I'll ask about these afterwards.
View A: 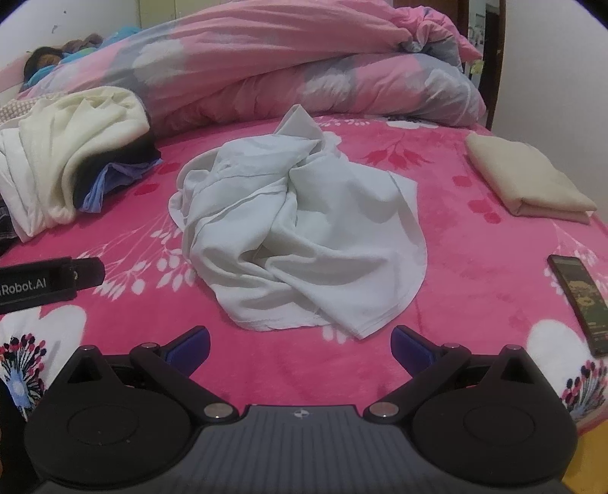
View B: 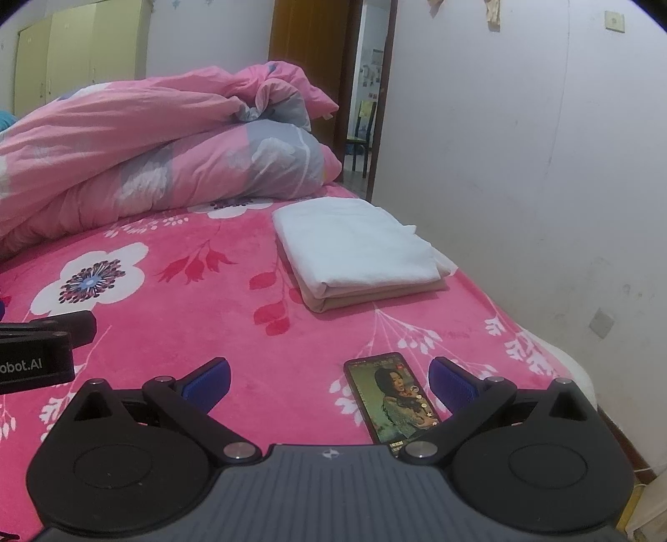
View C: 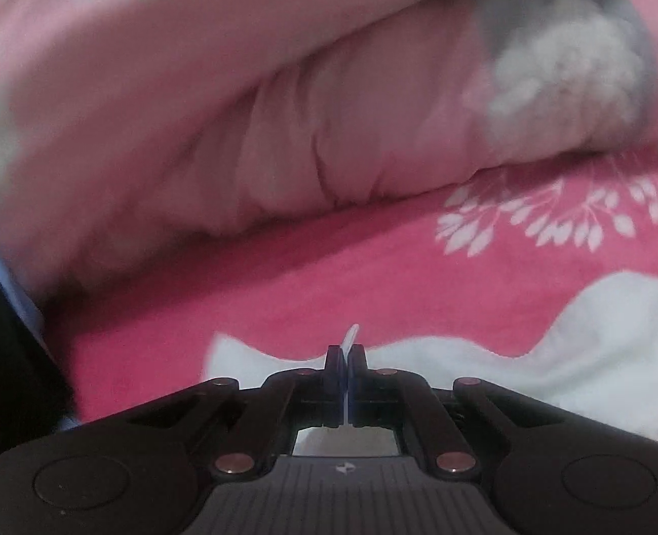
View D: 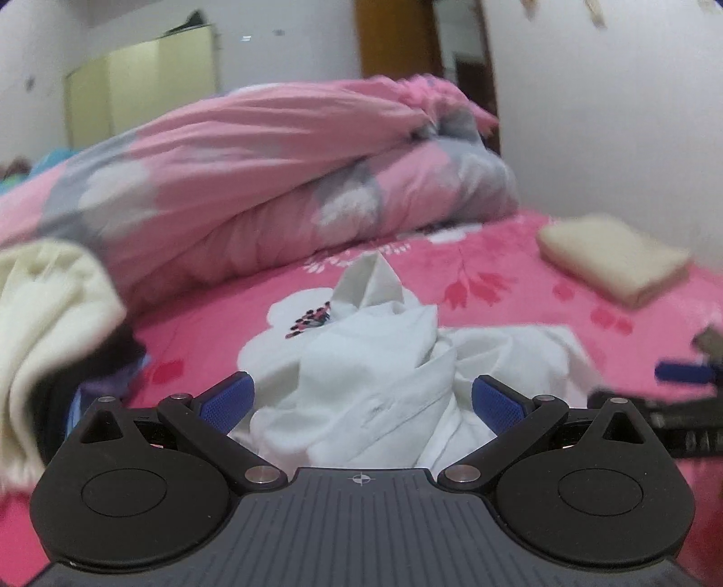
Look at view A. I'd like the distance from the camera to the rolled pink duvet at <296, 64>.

58.8 centimeters.

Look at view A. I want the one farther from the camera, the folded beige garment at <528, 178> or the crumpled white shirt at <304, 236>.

The folded beige garment.

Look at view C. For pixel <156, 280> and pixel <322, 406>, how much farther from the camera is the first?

13.9 centimeters.

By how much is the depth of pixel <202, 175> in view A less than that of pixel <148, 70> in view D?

107.0 centimeters.

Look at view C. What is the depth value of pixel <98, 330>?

21.8 centimeters.

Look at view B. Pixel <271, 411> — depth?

29.7 centimeters.

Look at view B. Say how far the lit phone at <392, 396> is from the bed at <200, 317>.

27.8 centimeters.

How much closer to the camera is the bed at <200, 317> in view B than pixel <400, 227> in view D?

28.4 centimeters.

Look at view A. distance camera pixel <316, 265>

23.6 centimeters.

